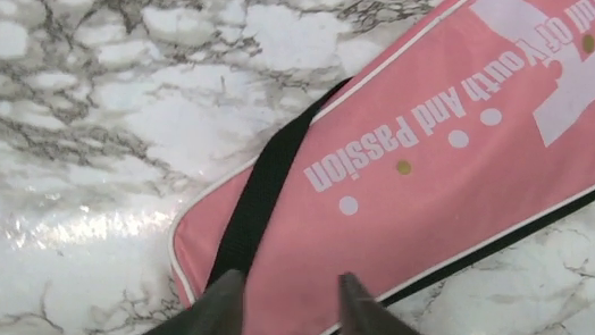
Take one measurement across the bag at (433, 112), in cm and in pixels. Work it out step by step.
Physical size ~ 13.5 cm
Edges: (395, 42), (502, 236)
Size in the image = sqrt((502 - 395)**2 + (236 - 42)**2) = 222 px
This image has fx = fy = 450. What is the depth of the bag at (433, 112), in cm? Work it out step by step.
Depth = focal length * physical size / size in the image = 450 * 13.5 / 222 = 27.4 cm
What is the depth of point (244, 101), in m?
0.262
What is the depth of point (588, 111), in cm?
27.2
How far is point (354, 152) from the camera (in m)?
0.241
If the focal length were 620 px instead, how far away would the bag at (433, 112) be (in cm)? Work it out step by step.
Depth = focal length * physical size / size in the image = 620 * 13.5 / 222 = 37.7 cm
